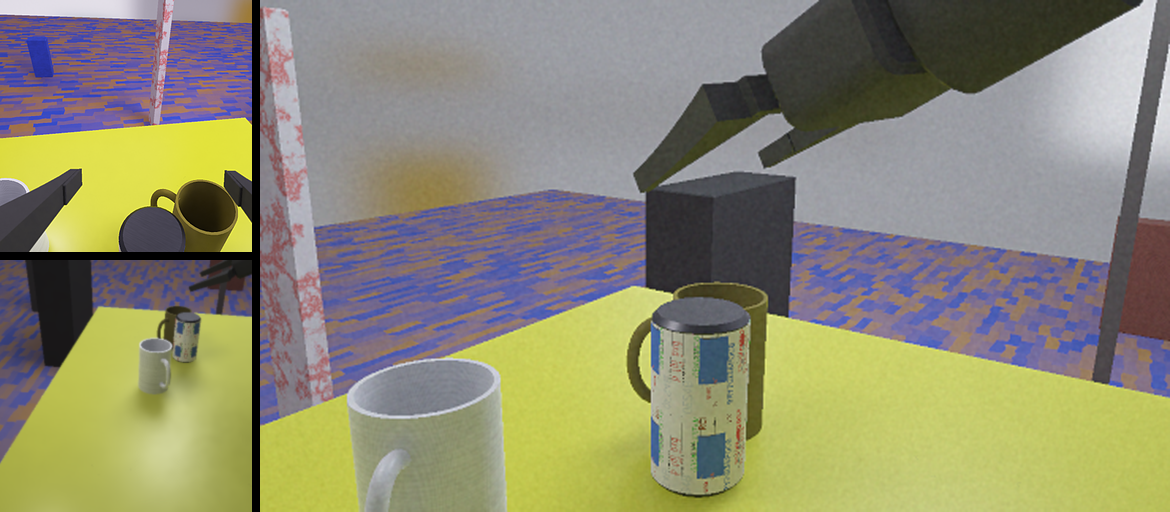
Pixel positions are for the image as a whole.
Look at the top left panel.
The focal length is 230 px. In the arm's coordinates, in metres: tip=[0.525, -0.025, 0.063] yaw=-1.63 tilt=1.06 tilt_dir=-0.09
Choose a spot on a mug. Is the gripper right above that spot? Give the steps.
Mug: at (202, 214)
Where the gripper would land if lowered vertically: (145, 243)
Offset right in the image ≈ 0.085 m
Offset up in the image ≈ 0.085 m
Image right, in the arm's axes = (cos(yaw), sin(yaw)) = (cos(-1.63), sin(-1.63)) = (-0.059, -0.998)
Image up, in the arm's axes = (-sin(yaw), cos(yaw)) = (0.998, -0.059)
Move = offset right * image right + offset up * image up = 0.085 * (-0.059, -0.998) + 0.085 * (0.998, -0.059) = (0.080, -0.090) m
Goal = tip + move = (0.525, -0.025) + (0.080, -0.090) = (0.605, -0.115) m
Length of the move = sqrt(0.080^2 + (-0.090)^2) = 0.120 m
Lined up (within 0.02 m)? 0.120 >= 0.02, so no
